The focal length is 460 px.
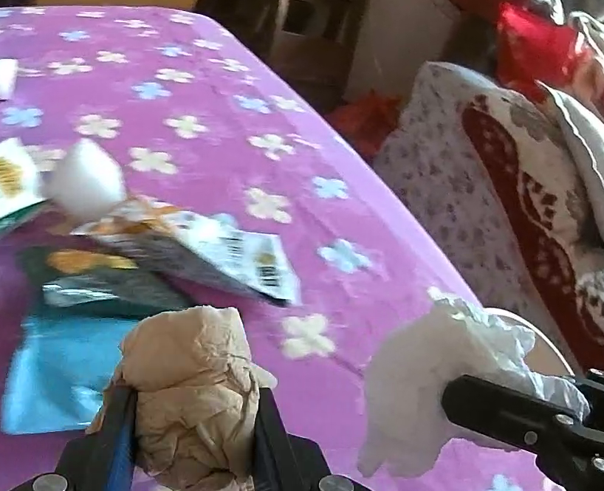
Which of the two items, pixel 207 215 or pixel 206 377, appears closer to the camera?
pixel 206 377

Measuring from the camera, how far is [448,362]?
16.1 centimetres

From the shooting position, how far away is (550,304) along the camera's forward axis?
76.5cm

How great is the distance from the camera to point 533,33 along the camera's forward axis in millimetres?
974

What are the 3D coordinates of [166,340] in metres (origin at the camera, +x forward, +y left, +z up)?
(0.104, 0.032, -0.023)

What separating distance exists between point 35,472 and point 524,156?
927 mm

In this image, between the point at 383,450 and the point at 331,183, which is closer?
the point at 383,450

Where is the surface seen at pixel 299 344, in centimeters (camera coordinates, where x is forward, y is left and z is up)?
(27.3, 0.1, -5.9)

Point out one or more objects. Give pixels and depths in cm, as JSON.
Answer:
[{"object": "crumpled tan paper wad", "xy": [197, 395], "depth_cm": 9.9}]

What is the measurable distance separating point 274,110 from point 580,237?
2.229 feet

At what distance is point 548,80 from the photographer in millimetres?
975

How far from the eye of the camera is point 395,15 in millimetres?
1551

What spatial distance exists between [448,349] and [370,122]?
1342 millimetres

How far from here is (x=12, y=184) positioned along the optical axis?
21.6 centimetres

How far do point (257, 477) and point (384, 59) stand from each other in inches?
69.13

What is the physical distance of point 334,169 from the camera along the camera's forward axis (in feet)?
1.495

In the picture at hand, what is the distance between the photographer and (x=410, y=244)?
0.412 metres
